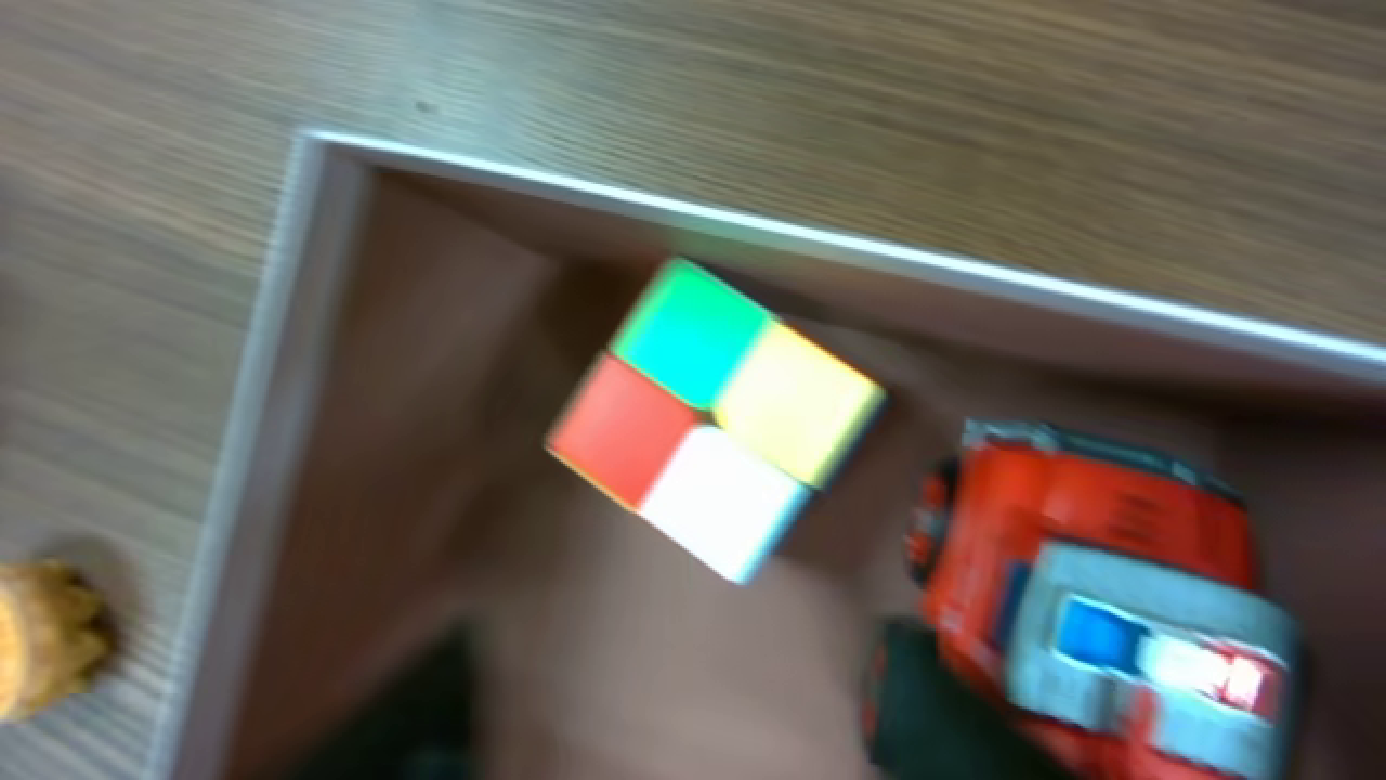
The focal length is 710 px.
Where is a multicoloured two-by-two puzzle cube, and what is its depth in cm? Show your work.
Location: (720, 412)
Edges: (611, 346), (813, 489)
Apparent size = sqrt((813 - 611)**2 + (489 - 346)**2) = 247 px
True size ~ 5.1 cm
Depth = focal length * true size / apparent size = 710 * 5.1 / 247 = 14.7 cm
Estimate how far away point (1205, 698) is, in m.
0.110
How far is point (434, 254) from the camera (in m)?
0.157
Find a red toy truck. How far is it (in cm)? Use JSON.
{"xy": [1079, 551], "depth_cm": 12.3}
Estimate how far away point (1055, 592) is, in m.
0.121
